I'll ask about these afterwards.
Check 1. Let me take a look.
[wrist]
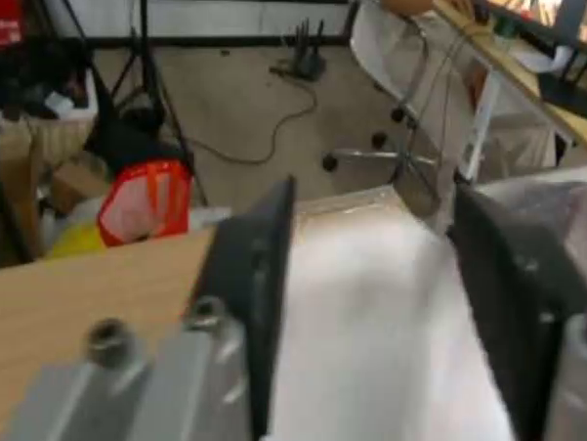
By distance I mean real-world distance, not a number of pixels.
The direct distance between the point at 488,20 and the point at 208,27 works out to 1.86 metres.
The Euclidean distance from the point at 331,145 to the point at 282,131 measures 0.25 metres.
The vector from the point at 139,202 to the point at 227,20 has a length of 1.59 metres.
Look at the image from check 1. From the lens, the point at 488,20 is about 1.39 metres away.
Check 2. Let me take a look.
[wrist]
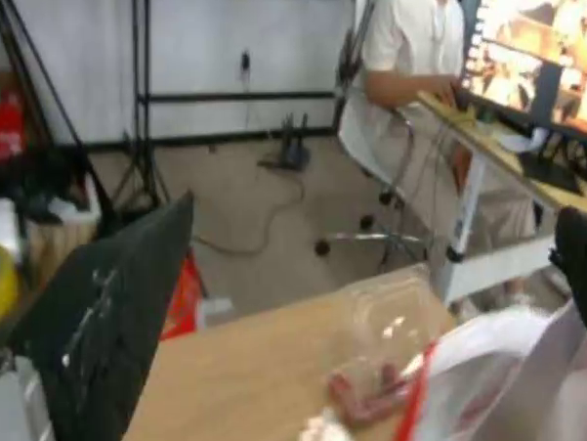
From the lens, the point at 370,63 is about 1.87 metres away.
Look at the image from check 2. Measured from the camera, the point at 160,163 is 2.79 metres away.
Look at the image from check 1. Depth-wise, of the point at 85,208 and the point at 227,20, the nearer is the point at 85,208.
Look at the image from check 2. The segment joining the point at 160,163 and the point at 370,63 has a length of 1.42 metres.
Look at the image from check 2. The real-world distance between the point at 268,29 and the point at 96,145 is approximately 1.13 metres.
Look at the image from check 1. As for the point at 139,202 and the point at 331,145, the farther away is the point at 331,145.
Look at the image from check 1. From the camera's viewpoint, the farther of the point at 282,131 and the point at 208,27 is the point at 208,27.
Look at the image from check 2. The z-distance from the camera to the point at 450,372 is 0.30 metres.
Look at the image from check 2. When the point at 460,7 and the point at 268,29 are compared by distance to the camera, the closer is the point at 460,7.
